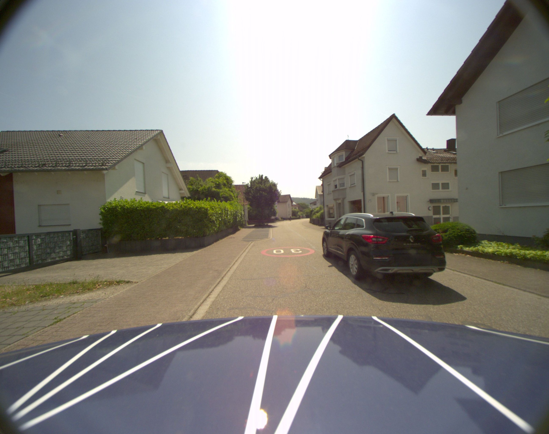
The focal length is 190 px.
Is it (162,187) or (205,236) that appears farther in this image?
(162,187)

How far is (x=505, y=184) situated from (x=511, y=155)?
107 centimetres

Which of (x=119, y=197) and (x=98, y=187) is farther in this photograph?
(x=119, y=197)

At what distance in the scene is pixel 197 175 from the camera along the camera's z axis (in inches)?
1169

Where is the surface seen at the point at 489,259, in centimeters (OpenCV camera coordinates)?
(644, 120, 582)

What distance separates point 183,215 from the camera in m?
10.1

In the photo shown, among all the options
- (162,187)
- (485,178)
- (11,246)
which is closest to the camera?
(11,246)

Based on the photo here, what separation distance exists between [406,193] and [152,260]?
19.4 m

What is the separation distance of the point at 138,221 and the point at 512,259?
1430cm

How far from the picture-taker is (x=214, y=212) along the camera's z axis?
11.5m

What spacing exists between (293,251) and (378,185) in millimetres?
11863

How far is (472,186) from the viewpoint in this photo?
845cm

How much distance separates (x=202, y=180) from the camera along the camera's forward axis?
82.0ft

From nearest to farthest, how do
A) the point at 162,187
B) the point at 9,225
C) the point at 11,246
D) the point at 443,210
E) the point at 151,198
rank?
1. the point at 11,246
2. the point at 9,225
3. the point at 151,198
4. the point at 162,187
5. the point at 443,210

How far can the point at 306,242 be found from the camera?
1170 cm

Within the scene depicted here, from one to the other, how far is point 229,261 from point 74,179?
9606mm

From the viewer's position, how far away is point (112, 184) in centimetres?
1065

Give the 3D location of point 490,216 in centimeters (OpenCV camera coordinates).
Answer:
(873, -9, 782)

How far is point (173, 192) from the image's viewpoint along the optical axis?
18036 millimetres

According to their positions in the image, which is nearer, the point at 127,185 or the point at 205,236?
the point at 205,236

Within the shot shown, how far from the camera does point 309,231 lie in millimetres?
19212

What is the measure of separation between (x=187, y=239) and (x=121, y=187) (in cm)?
480

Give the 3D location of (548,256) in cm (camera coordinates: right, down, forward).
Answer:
(728, 99, 514)
